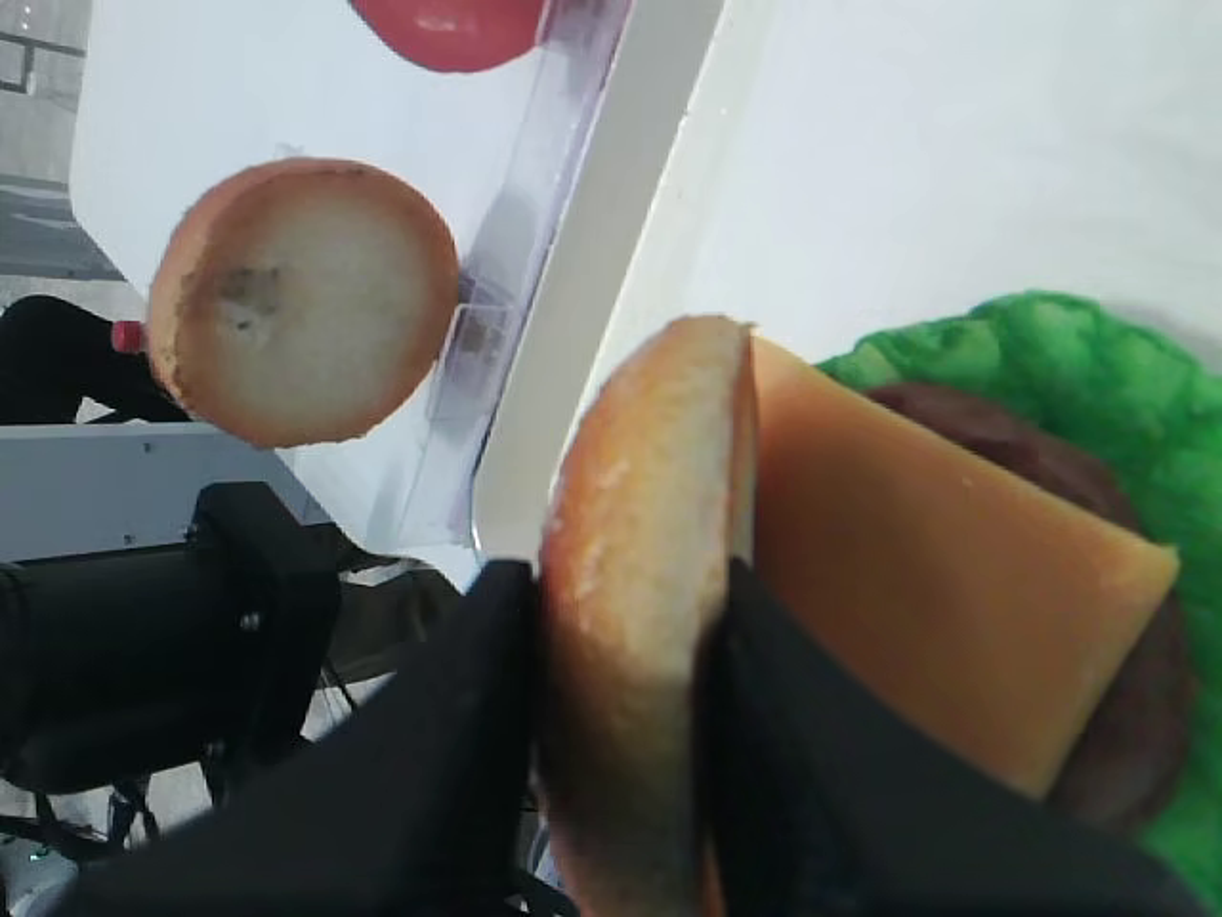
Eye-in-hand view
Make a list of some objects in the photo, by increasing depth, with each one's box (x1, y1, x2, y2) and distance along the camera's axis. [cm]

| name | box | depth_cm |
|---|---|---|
| round bread bun | [538, 317, 756, 917] | 10.3 |
| orange cheese slice | [754, 340, 1178, 797] | 13.5 |
| brown burger patty | [869, 382, 1195, 833] | 13.8 |
| green lettuce leaf | [821, 290, 1222, 913] | 16.1 |
| round bread bun | [147, 159, 458, 447] | 27.6 |
| clear plastic tray | [380, 0, 630, 544] | 31.9 |

